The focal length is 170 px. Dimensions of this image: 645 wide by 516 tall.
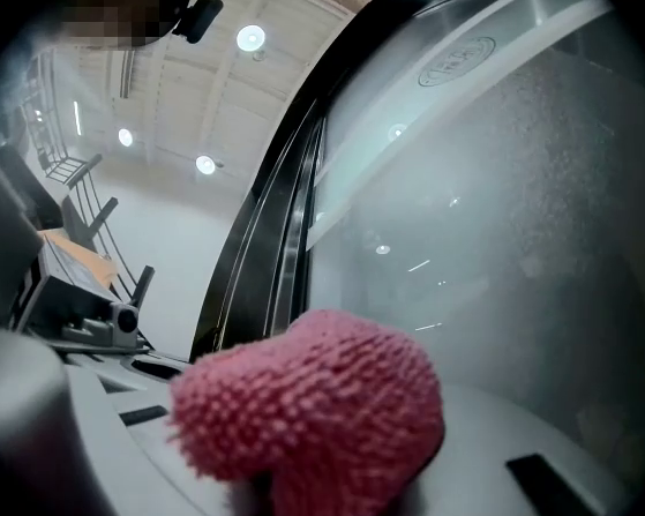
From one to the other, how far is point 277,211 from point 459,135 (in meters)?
0.237

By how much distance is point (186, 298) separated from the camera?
3.413 m

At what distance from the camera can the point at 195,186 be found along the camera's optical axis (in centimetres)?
467.7

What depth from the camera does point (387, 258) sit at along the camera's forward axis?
14.0 cm

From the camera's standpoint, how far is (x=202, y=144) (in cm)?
389.5

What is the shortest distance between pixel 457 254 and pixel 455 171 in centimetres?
6.5

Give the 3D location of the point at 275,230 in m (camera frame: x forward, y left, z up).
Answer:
(0.240, 0.066, 0.039)

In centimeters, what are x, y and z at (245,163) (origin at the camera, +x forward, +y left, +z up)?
(446.8, 220.4, 271.0)

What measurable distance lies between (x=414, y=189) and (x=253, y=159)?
213.34 inches

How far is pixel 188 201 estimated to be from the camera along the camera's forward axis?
14.463ft

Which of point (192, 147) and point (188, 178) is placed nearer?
point (192, 147)

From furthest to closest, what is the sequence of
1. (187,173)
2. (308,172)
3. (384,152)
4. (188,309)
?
(187,173) > (188,309) > (308,172) > (384,152)

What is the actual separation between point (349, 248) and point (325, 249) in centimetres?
5.4

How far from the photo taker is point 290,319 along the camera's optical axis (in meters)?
0.217

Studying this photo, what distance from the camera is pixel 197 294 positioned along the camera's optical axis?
3576mm

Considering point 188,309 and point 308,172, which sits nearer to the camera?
point 308,172

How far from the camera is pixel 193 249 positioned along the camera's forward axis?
3.971 metres

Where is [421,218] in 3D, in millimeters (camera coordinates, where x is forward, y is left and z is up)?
(120, -75, 31)

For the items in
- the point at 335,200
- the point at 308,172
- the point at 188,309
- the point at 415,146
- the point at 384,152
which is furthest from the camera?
the point at 188,309

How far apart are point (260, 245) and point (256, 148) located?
5.154 metres

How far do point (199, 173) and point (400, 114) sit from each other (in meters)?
6.441

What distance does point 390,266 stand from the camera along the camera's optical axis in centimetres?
13.4

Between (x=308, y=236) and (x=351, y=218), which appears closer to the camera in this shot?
(x=351, y=218)
